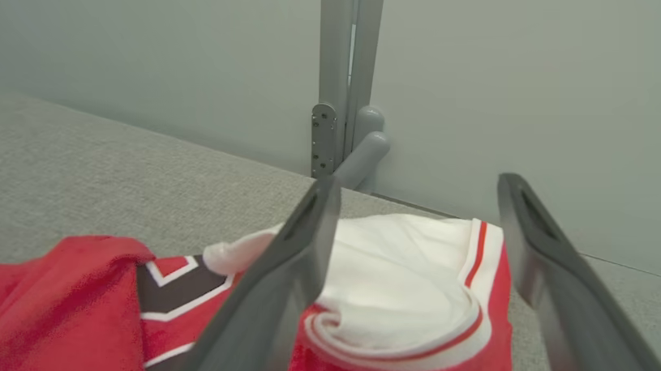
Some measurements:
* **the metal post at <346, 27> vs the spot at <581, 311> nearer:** the spot at <581, 311>
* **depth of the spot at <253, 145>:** 26.5 inches
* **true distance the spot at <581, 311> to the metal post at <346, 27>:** 18.9 inches
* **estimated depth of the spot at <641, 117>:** 16.8 inches
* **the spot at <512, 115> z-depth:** 19.3 inches
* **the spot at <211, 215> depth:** 9.7 inches
